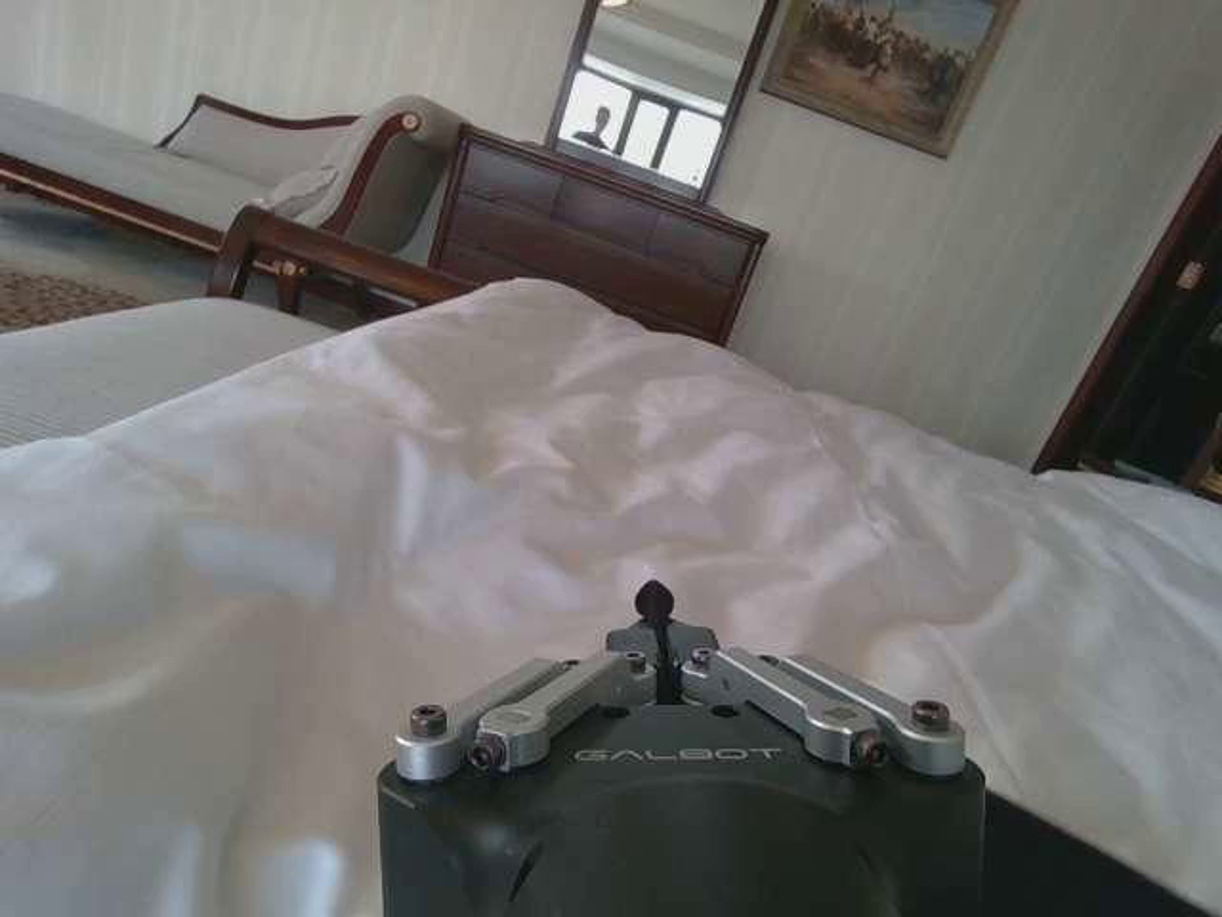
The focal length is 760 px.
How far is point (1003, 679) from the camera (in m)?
0.447
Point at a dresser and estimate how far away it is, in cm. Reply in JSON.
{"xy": [527, 211], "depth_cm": 267.6}
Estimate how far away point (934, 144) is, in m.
2.974
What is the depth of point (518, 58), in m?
2.952
